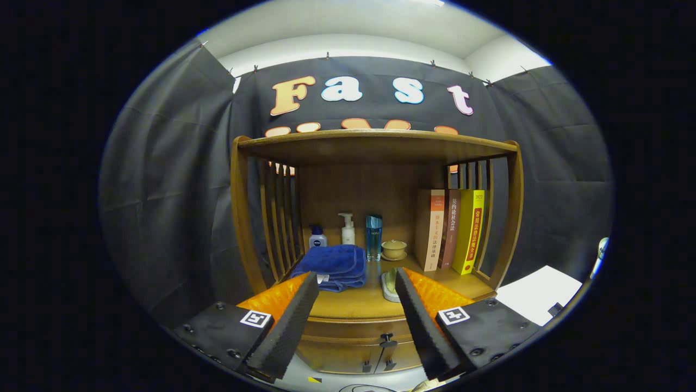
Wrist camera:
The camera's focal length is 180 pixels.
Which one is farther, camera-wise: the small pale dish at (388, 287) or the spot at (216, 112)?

Of the small pale dish at (388, 287) and the spot at (216, 112), the more distant from the viewpoint is the spot at (216, 112).

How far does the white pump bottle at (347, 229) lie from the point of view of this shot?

The camera sees the white pump bottle at (347, 229) at a depth of 58.7 centimeters.

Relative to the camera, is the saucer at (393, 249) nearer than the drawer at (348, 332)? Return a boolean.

false

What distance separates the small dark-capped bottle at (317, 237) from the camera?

The small dark-capped bottle at (317, 237) has a depth from the camera of 58.5 centimeters.

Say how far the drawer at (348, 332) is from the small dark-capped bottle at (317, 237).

The actual distance between the drawer at (348, 332) and the small dark-capped bottle at (317, 237) is close to 37.5 centimeters.

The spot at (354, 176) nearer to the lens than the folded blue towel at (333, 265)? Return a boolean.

false

